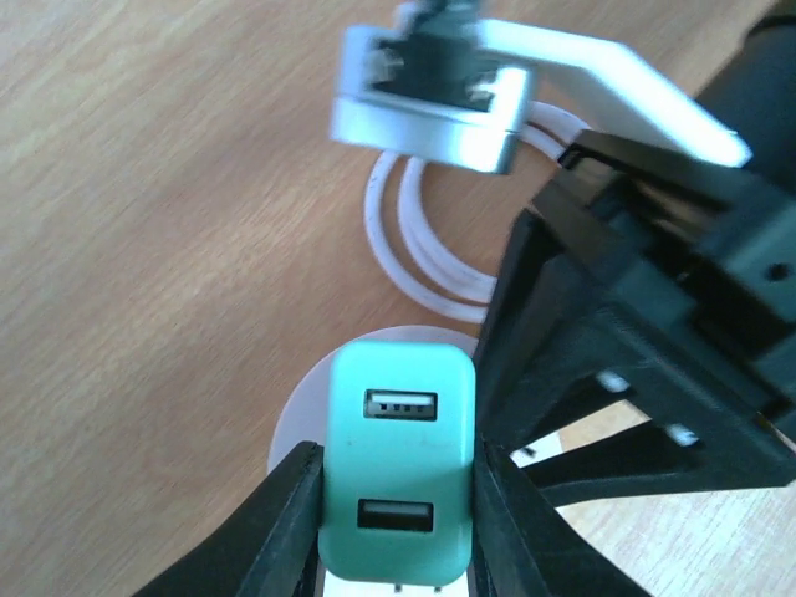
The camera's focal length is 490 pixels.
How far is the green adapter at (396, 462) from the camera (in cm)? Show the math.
Physical span ≈ 2.5 cm
Endpoints: (325, 458), (471, 467)
Span in pixels = √((471 - 325)² + (467 - 458)²) = 146 px
Depth = focal length × physical span / span in pixels = 490 × 2.5 / 146 = 8.4 cm
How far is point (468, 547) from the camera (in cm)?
7.9
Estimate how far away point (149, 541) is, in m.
0.19
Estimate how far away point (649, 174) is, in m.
0.10
